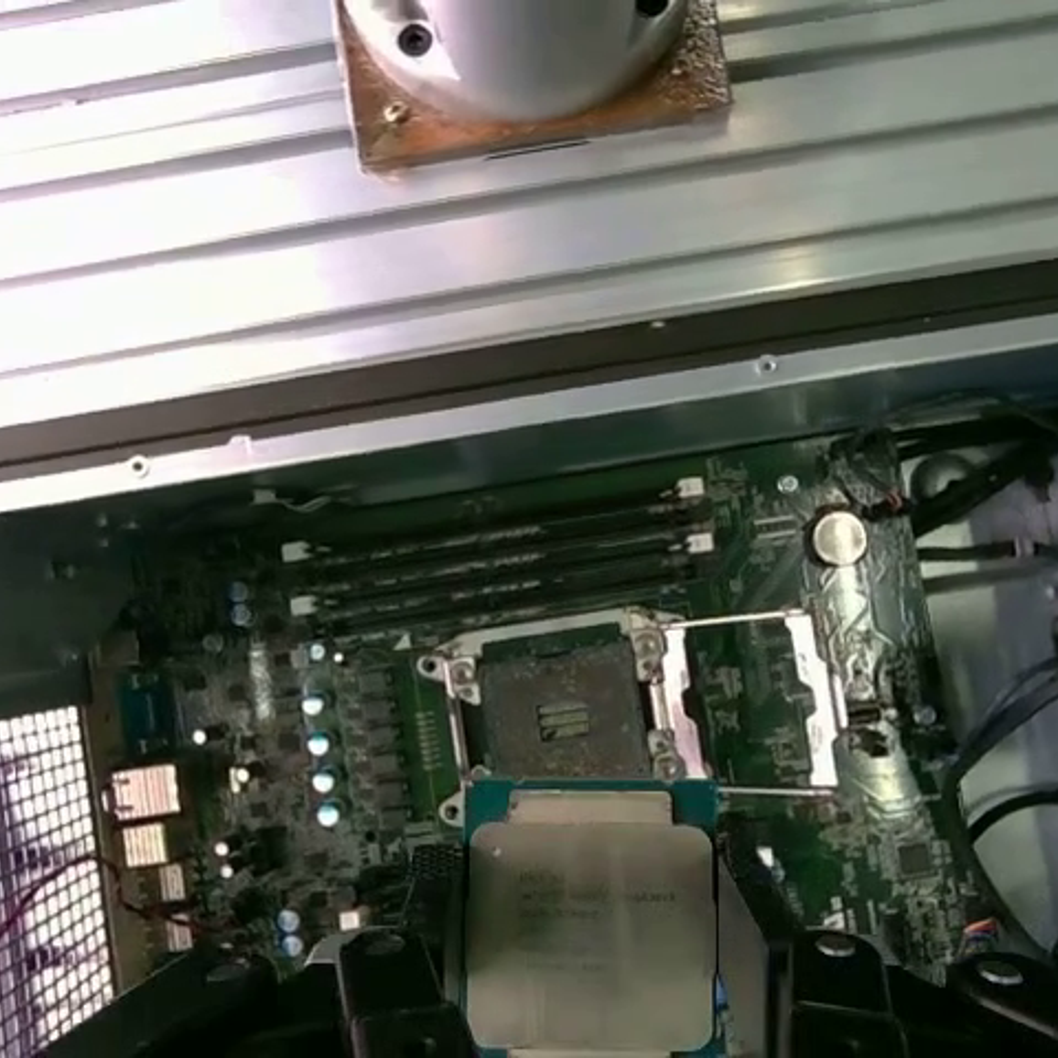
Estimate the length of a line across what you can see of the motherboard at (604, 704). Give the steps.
Physical size ~ 30.7 cm
Endpoints: (119, 694), (939, 711)
Size in pixels = sqrt((939 - 119)**2 + (711 - 694)**2) = 820 px
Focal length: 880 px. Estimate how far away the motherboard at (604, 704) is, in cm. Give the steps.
Distance = focal length * physical size / size in pixels = 880 * 30.7 / 820 = 32.9 cm
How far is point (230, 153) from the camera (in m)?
0.369
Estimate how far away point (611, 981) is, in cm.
14.8
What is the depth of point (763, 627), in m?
0.331
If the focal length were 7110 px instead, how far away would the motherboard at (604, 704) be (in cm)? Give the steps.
Distance = focal length * physical size / size in pixels = 7110 * 30.7 / 820 = 266.2 cm
